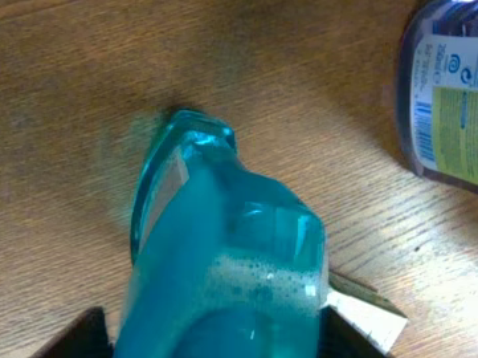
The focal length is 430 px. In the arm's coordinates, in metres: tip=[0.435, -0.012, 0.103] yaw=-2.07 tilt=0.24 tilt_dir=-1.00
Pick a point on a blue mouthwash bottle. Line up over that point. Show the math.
Blue mouthwash bottle: at (217, 341)
Where the gripper would land: (185, 187)
Offset right in the picture ≈ -0.001 m
Offset up in the picture ≈ 0.011 m (measured parallel to the ground, though from here the point appears below the landing spot)
Picture right, in the arm's axes = (cos(yaw), sin(yaw)) = (cos(-2.07), sin(-2.07)) = (-0.479, -0.878)
Picture up, in the arm's axes = (-sin(yaw), cos(yaw)) = (0.878, -0.479)
Move = offset right × picture right + offset up × picture up = -0.001 × (-0.479, -0.878) + 0.011 × (0.878, -0.479) = (0.010, -0.004) m
Goal = tip + move = (0.435, -0.012) + (0.010, -0.004) = (0.445, -0.016) m
Length of the move = √(0.010² + (-0.004)²) = 0.011 m
Lined up already (within 0.02 m)? 0.011 < 0.02, so yes
